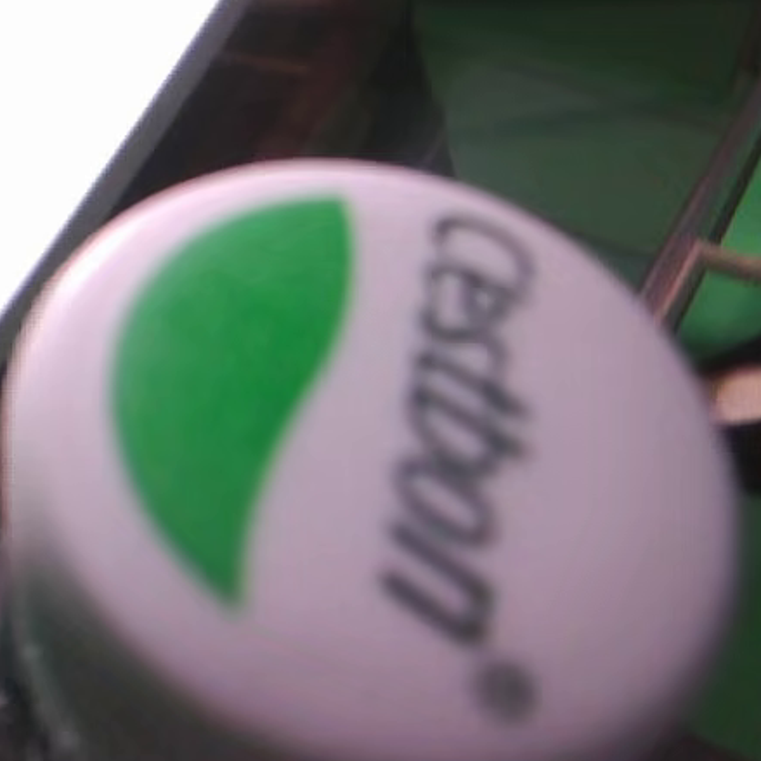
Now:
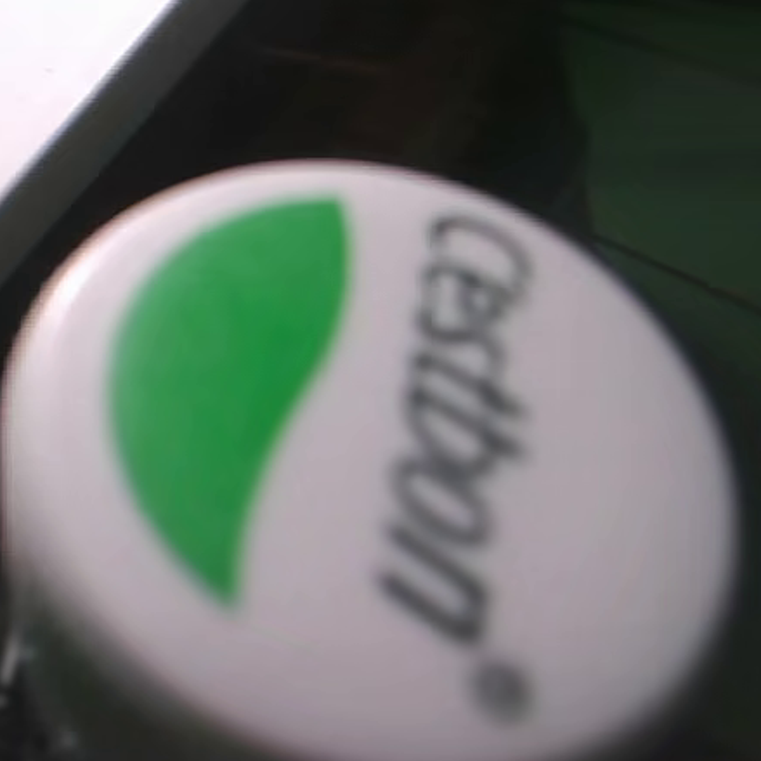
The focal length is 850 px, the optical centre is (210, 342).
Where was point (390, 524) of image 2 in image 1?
moved
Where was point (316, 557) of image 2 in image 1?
moved
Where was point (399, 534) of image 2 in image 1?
moved
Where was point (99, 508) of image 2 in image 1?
moved
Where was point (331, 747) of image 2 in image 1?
moved
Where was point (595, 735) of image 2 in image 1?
on the gripper
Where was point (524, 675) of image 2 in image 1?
on the gripper
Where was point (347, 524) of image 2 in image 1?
moved
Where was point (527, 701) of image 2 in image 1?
on the gripper
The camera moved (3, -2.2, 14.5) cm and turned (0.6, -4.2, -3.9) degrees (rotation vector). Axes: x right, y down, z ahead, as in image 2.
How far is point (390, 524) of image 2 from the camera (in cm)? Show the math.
Match in image 1: it moved, so can't triangulate
Estimated depth: about 5.6 cm
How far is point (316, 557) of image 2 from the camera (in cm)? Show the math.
Match in image 1: it moved, so can't triangulate
Estimated depth: about 5.4 cm
